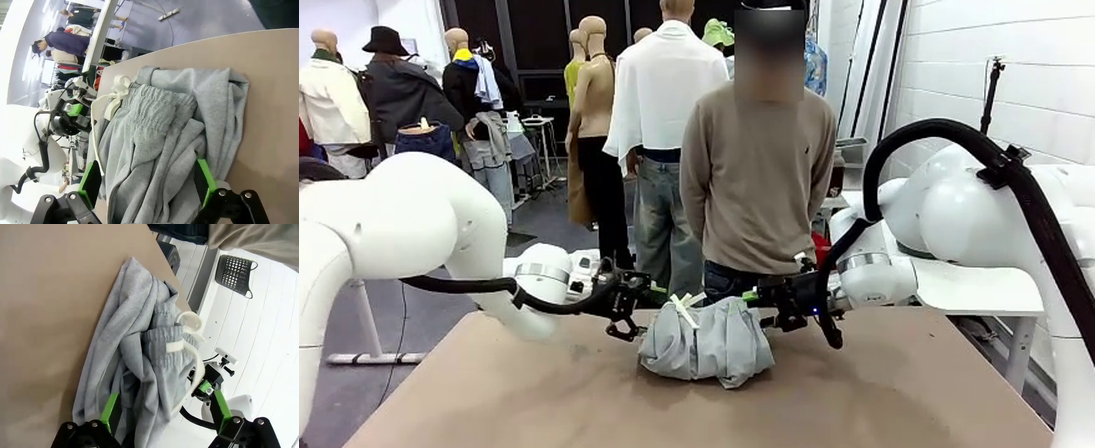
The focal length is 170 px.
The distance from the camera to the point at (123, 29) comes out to 12.3 feet.
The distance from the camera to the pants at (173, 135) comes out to 0.5 feet.
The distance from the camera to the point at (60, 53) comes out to 10.8 feet.
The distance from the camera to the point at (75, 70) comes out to 11.5 feet.
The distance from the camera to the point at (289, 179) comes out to 0.3 feet.
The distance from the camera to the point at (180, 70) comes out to 0.7 feet.
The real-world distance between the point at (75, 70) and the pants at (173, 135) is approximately 12.8 feet.
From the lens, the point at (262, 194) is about 0.4 feet away.
